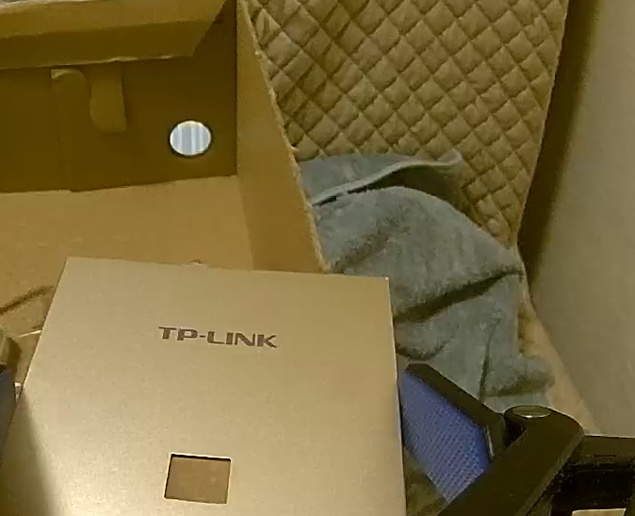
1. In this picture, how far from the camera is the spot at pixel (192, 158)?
Around 431 millimetres.
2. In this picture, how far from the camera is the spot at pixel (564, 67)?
Around 871 millimetres.
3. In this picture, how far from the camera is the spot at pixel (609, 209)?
Around 826 millimetres.
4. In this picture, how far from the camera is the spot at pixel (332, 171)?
Around 741 millimetres.
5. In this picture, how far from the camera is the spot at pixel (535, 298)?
Around 1022 millimetres.
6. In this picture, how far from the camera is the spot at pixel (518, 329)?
Around 749 millimetres.
